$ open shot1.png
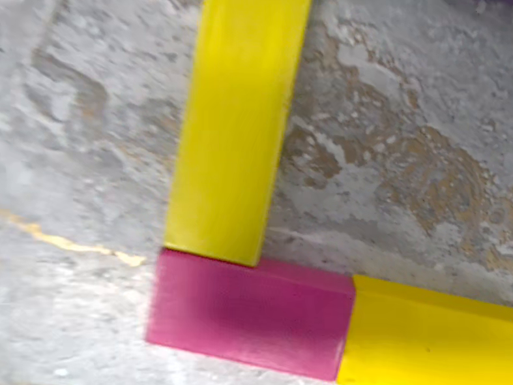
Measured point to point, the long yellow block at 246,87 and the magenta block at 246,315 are 2.5 inches apart.
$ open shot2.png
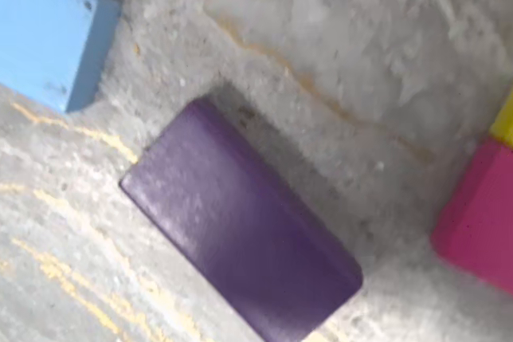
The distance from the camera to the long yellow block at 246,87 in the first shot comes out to 4.9 inches.
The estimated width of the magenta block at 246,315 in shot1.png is 1.2 inches.
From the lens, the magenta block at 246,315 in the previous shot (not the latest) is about 5.2 inches away.
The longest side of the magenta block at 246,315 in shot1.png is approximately 2.3 inches.
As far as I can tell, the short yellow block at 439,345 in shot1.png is 5.3 inches from the camera.
